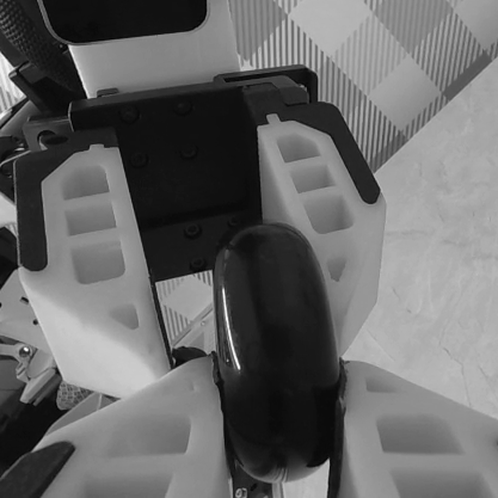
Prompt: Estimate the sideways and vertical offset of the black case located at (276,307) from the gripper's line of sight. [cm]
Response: left 0.1 / up 2.6

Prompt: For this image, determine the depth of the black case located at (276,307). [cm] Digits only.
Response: 7.5

